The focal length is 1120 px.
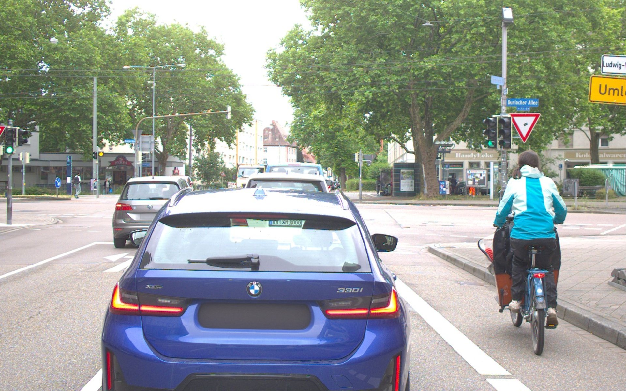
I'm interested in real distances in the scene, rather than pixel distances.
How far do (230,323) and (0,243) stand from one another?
21602mm

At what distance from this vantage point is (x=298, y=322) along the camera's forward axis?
5859mm

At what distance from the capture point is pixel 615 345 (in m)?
10.7

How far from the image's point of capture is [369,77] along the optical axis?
69.0 m

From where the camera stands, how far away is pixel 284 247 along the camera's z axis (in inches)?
255

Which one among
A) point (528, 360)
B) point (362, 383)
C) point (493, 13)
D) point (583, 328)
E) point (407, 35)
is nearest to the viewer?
point (362, 383)

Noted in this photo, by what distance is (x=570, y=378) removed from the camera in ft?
29.1

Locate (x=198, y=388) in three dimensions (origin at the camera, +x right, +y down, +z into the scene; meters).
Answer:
(-0.57, 1.00, 5.69)

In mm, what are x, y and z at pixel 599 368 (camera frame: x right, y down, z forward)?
(2398, 1462, 9301)

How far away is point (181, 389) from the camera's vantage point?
571 cm

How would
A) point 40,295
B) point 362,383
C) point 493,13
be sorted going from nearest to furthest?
point 362,383, point 40,295, point 493,13

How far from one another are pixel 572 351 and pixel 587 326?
1819 millimetres

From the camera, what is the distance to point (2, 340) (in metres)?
10.5

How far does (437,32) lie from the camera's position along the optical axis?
68.6 meters

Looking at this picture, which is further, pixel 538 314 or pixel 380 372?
pixel 538 314

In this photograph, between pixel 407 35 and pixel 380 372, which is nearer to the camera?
pixel 380 372

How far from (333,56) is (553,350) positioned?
62.4m

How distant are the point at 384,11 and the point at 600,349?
62219mm

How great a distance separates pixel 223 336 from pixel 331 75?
7033cm

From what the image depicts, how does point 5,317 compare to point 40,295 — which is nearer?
point 5,317

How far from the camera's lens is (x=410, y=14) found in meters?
69.5

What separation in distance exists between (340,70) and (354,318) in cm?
6557

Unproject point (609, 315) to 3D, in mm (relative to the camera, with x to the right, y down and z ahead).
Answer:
(3206, 1321, 11993)
